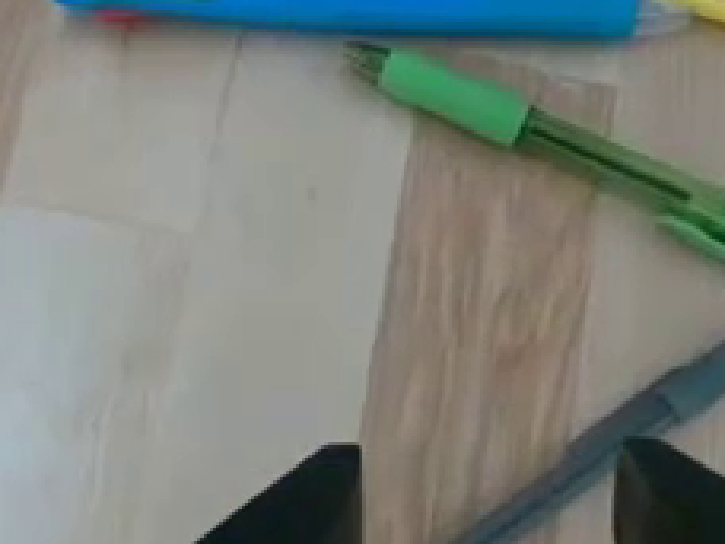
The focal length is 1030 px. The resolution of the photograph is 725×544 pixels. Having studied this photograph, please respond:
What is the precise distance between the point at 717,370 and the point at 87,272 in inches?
5.63

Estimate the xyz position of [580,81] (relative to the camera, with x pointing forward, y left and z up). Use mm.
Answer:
(248, -52, 46)

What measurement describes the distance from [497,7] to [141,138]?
0.087 metres

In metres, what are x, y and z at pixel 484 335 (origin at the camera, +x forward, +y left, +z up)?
(0.232, -0.028, -0.014)

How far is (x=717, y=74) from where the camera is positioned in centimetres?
25.1

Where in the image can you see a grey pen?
(602, 459)

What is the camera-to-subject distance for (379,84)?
0.780 feet

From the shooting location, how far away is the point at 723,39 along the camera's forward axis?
0.830 ft

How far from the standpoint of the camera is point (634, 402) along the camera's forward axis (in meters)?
0.229

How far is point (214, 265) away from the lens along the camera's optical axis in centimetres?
23.1

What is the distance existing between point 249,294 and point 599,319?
0.080 metres

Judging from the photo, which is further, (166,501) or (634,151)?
(634,151)

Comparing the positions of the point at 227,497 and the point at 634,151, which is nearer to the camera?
the point at 227,497

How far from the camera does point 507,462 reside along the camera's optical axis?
0.225m

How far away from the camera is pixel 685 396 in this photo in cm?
22.9

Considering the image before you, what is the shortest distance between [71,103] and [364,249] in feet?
0.243

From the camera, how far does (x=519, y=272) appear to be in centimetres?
23.6
